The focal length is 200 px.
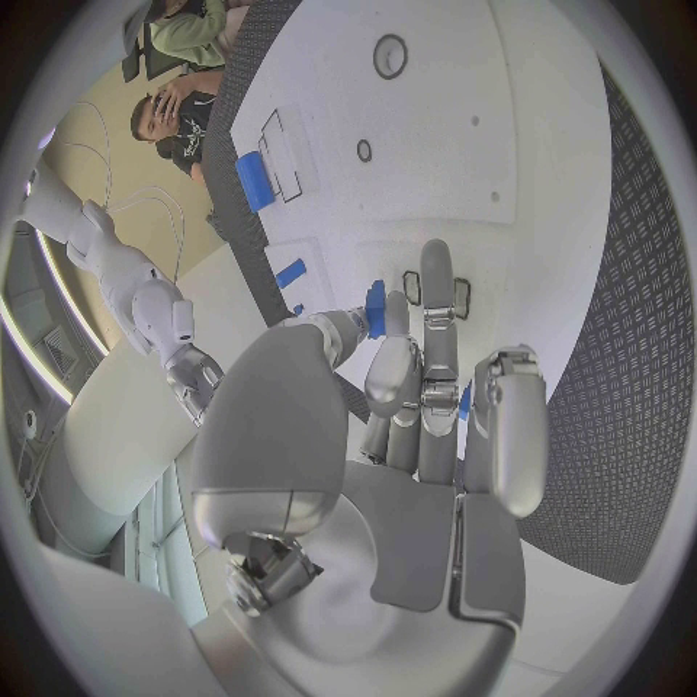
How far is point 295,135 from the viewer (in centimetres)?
12.2

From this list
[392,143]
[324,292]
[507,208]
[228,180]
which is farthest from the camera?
[228,180]

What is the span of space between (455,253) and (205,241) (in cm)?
275.9

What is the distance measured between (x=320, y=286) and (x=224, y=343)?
142.6 cm

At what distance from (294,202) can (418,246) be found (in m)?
0.152

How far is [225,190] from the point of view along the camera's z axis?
327 mm

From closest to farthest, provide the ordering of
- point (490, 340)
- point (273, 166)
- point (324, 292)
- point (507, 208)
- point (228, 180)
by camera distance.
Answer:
1. point (507, 208)
2. point (490, 340)
3. point (273, 166)
4. point (324, 292)
5. point (228, 180)

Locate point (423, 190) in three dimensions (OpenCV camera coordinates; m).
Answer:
(0.040, -0.073, 0.094)

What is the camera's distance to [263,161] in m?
0.176

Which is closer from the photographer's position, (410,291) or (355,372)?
(410,291)

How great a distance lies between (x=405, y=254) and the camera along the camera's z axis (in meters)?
0.129

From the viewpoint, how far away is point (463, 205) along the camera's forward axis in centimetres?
8.3

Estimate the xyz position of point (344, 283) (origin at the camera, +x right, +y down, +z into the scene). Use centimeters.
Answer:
(-0.9, -5.8, 20.4)

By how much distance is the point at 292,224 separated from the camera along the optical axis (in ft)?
0.709

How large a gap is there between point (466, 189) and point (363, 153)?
2.69 inches

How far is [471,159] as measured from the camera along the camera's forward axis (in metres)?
0.067

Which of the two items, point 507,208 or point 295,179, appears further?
point 295,179

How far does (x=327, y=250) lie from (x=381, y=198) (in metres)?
0.092

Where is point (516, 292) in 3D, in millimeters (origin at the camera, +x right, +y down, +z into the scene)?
(93, -27, 88)

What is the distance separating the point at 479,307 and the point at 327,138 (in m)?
0.146

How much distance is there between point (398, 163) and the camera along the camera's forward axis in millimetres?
93

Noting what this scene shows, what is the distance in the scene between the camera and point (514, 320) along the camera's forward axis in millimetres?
97

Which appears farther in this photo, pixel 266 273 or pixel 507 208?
pixel 266 273
